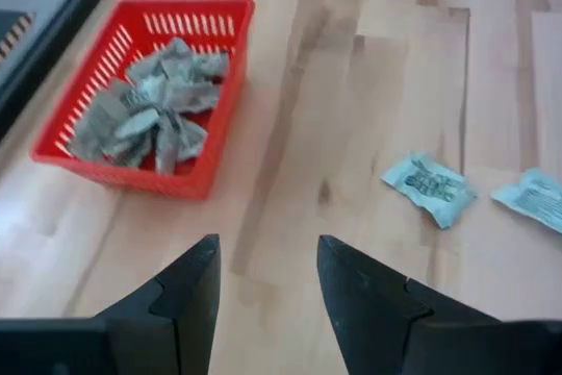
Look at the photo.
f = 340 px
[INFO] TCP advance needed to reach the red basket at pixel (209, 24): 0.190 m
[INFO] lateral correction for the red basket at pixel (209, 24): 0.034 m left
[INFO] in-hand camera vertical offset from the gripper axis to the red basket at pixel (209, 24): 0.087 m up
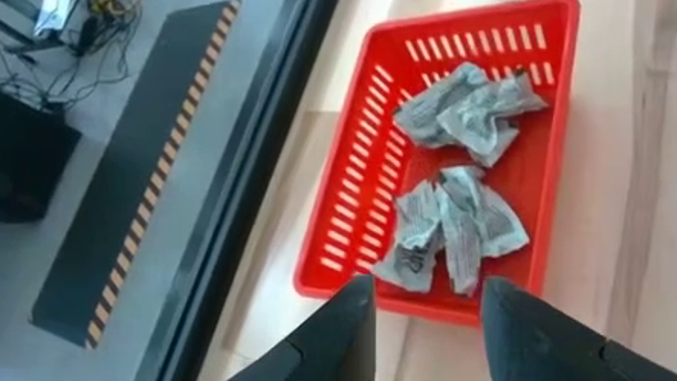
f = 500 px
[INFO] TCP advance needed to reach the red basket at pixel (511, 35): 0.165 m
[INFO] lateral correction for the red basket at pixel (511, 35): 0.052 m right
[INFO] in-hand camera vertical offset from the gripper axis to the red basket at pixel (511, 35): 0.053 m up
